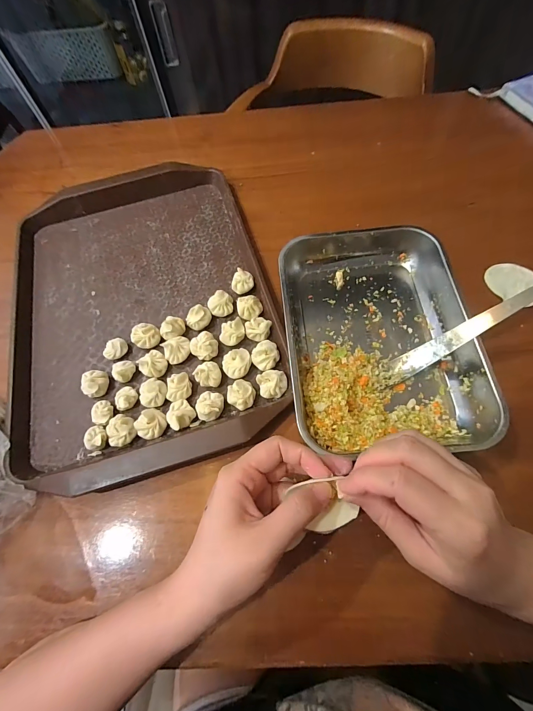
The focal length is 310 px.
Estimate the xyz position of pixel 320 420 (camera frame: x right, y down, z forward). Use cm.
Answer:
(5.1, 6.2, 29.3)

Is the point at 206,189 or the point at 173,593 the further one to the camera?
the point at 206,189

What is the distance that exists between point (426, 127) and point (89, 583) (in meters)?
0.765

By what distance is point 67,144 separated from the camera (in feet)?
1.801

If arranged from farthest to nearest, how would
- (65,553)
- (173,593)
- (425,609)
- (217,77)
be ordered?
(217,77) → (65,553) → (425,609) → (173,593)

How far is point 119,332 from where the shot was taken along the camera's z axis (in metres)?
0.369

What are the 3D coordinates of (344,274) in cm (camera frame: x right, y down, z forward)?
(9.7, -10.1, 39.0)

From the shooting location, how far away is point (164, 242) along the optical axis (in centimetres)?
42.6

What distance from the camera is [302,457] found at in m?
0.231

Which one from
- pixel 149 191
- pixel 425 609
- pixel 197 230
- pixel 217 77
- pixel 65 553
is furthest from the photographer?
pixel 217 77

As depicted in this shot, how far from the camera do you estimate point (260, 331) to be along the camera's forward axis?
347mm

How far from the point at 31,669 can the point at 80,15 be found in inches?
70.05

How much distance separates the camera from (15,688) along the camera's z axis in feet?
0.704

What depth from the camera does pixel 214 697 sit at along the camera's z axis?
39.7 centimetres

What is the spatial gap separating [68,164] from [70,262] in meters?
0.242

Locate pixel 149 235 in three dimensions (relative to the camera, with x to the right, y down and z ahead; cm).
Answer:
(-16.3, -16.7, 43.4)

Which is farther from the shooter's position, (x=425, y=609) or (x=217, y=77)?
(x=217, y=77)

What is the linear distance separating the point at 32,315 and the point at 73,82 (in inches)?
52.03

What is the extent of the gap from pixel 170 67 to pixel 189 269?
1077 millimetres

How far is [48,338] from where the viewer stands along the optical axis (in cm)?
37.8

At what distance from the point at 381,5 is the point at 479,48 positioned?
0.410m

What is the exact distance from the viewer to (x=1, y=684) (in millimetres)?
219

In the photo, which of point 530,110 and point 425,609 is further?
point 530,110
